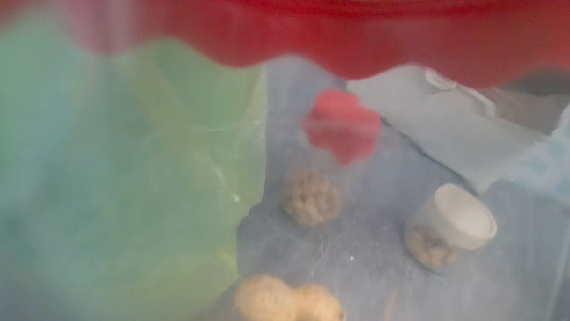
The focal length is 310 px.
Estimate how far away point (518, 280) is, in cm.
41.4
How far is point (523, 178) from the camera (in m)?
0.61
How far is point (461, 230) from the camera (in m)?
0.32
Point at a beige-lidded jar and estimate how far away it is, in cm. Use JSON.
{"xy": [452, 226], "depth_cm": 32.5}
